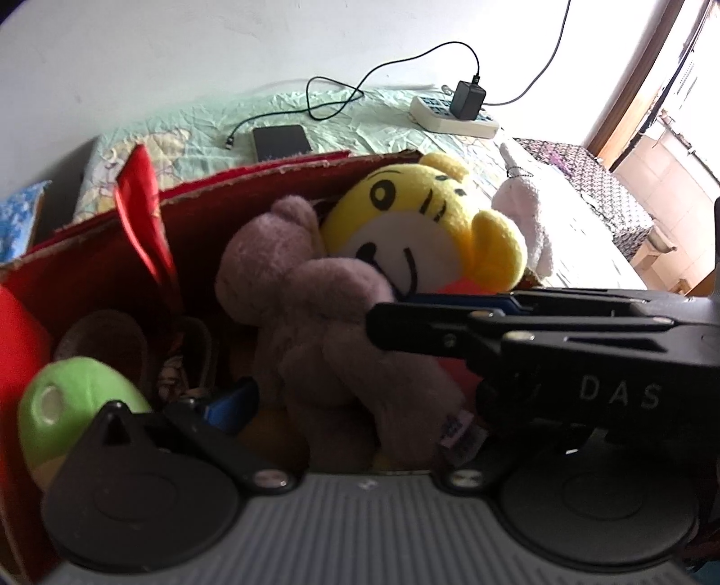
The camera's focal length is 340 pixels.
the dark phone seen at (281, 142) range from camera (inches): 15.6
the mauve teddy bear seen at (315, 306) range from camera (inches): 5.5
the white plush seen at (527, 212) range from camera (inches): 14.0
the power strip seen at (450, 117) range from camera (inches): 20.2
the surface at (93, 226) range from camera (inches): 5.0
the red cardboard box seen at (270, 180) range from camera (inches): 6.9
